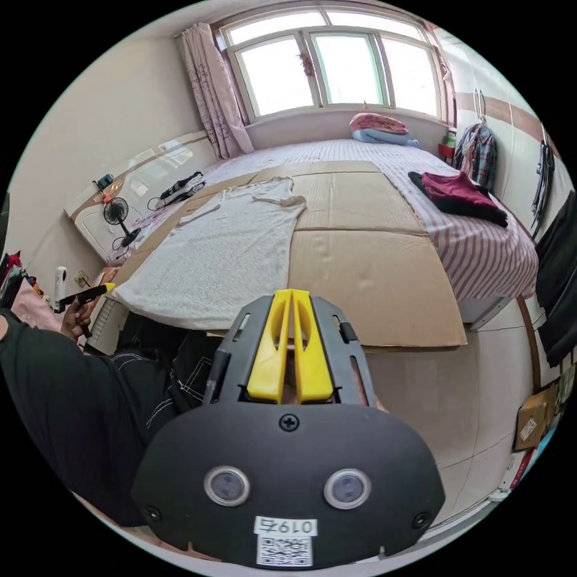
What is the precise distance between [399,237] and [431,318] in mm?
270

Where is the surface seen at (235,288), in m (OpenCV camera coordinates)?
(-0.142, -0.016, 0.434)

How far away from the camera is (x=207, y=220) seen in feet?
2.508

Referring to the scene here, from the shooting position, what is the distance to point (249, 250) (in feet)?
1.707

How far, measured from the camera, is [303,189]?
0.767 meters

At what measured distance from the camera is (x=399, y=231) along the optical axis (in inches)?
17.97

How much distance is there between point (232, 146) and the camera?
241.1 cm

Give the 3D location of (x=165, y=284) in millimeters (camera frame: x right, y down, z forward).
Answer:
(-463, -35, 532)

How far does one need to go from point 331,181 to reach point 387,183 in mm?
306

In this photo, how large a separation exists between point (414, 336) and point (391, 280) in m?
0.144

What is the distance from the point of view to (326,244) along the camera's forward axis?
1.551 feet

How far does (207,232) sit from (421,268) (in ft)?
2.656

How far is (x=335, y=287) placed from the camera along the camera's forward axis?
38.2cm

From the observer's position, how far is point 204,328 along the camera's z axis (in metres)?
0.382

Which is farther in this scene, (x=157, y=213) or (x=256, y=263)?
(x=157, y=213)

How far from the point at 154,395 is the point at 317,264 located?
555 millimetres

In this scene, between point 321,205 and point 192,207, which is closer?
point 321,205

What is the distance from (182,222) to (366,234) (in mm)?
970

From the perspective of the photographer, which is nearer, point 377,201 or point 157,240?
point 377,201

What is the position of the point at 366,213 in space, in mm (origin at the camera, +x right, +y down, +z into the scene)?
(279, -294, 540)

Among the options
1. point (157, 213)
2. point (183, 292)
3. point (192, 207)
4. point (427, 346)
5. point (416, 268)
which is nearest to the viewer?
point (427, 346)

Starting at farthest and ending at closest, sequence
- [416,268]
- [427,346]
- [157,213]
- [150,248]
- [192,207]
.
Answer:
[157,213], [192,207], [150,248], [416,268], [427,346]

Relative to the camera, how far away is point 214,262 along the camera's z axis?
53.0 centimetres
